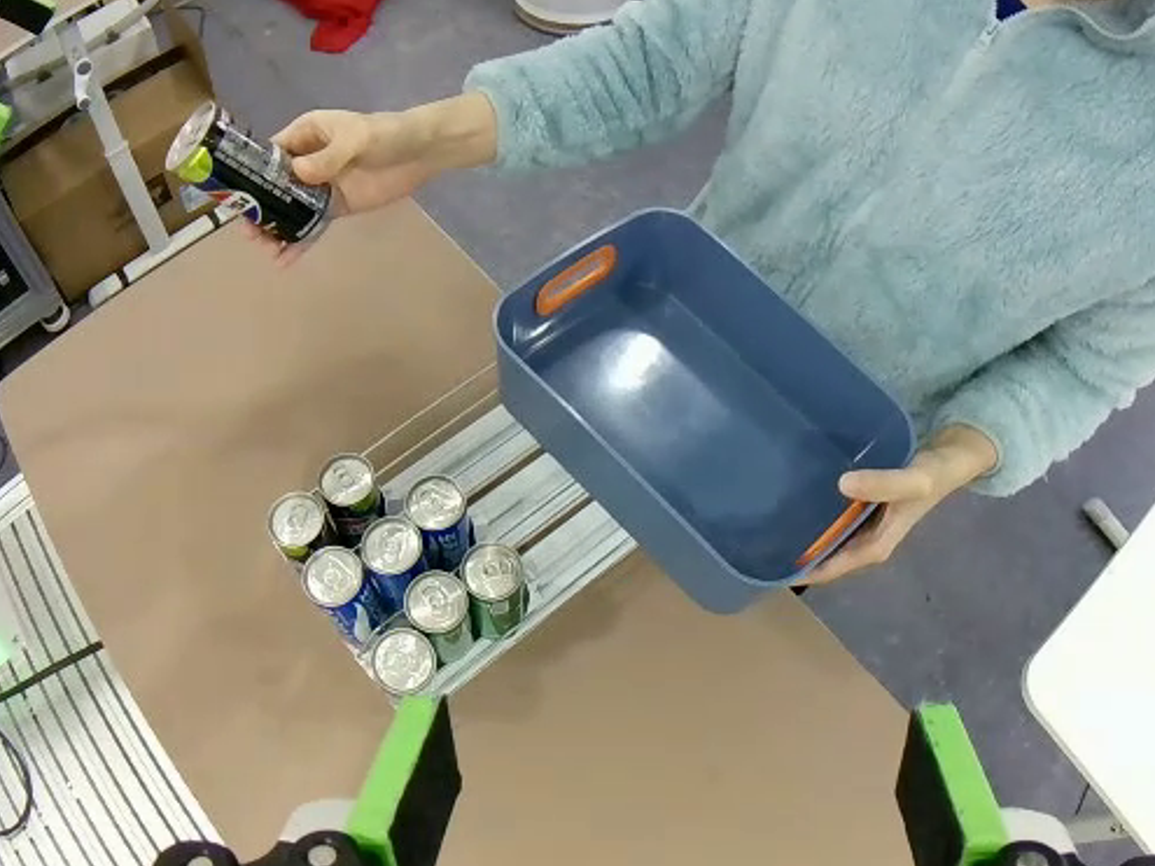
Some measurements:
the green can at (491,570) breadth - 0.048m
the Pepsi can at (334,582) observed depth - 0.644m
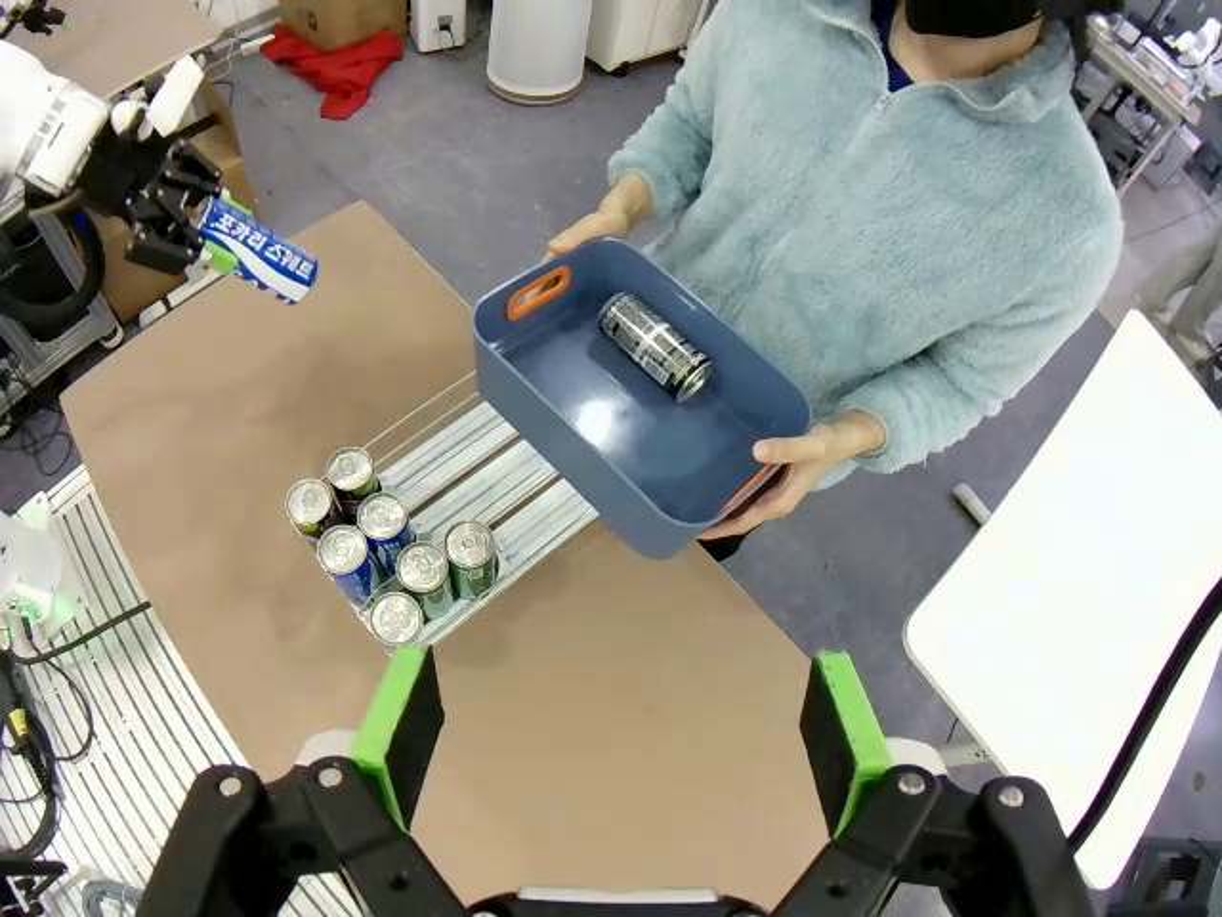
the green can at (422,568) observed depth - 0.652m
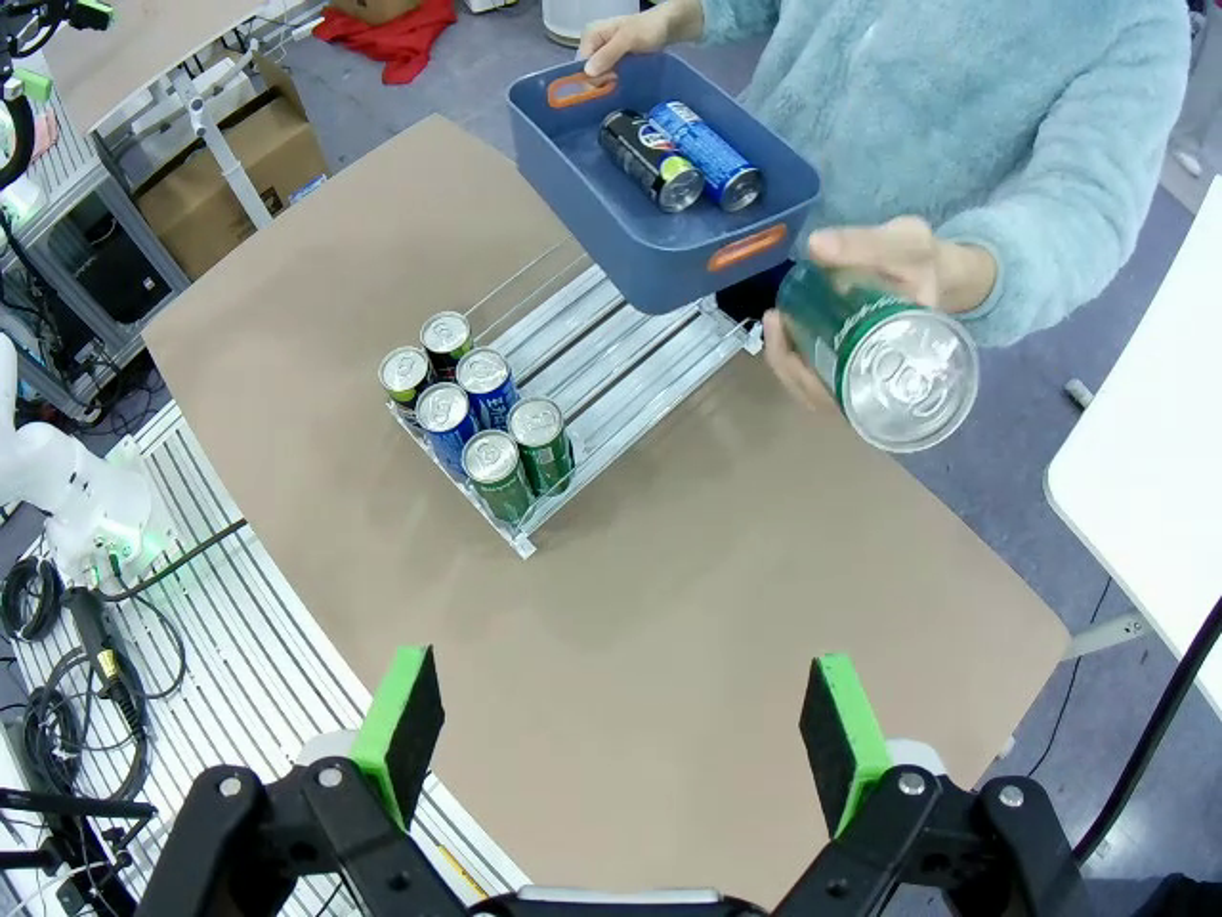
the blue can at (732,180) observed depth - 0.573m
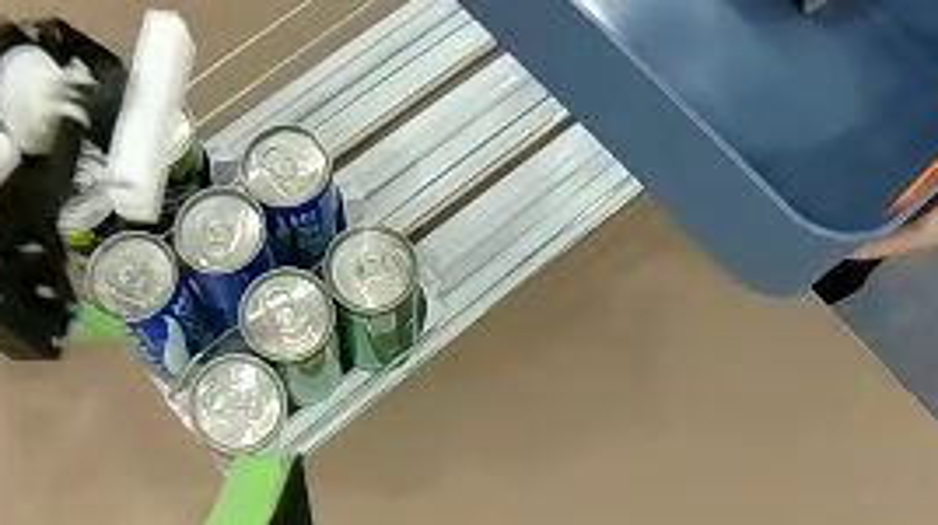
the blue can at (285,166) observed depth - 0.686m
